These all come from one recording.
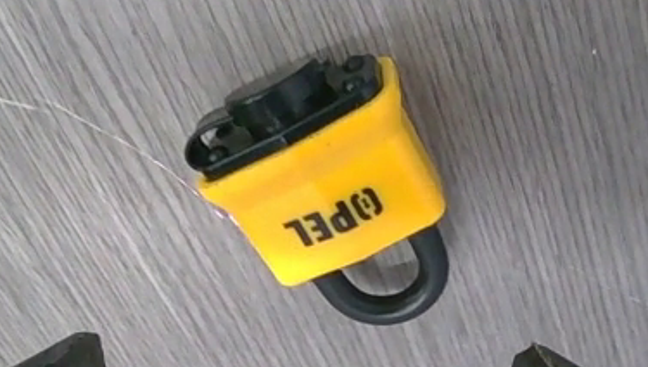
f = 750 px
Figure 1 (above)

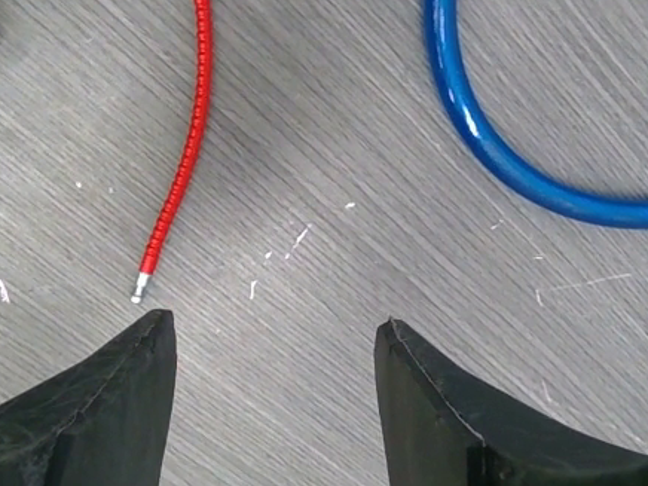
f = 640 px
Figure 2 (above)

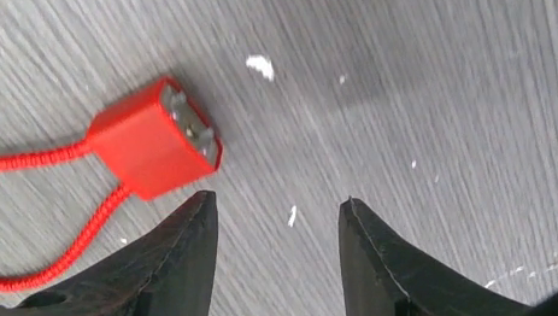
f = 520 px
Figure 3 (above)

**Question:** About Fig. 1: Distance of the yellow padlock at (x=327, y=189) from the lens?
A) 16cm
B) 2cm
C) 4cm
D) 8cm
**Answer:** A)

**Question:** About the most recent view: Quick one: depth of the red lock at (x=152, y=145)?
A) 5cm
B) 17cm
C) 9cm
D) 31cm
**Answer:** B)

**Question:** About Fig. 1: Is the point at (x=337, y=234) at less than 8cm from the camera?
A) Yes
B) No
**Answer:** B)

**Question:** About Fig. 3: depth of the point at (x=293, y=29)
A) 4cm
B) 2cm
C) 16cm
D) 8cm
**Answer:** C)

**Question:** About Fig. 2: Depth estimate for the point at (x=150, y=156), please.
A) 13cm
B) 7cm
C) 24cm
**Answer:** C)

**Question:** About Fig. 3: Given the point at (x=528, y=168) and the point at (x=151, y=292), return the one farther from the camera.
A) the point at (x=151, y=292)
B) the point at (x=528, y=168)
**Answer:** B)

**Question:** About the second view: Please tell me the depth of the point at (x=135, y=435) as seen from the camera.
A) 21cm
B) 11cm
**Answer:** B)

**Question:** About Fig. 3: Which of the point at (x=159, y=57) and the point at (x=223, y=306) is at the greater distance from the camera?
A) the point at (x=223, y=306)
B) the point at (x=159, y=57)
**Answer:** A)

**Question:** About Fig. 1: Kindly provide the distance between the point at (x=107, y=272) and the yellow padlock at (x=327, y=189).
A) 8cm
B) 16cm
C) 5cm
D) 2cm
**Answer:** A)

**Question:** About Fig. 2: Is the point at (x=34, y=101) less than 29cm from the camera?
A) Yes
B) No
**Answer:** A)

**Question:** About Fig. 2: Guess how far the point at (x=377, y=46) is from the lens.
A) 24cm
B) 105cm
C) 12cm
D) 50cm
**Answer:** A)

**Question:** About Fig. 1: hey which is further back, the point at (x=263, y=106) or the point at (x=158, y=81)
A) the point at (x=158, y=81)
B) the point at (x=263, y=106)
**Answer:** A)

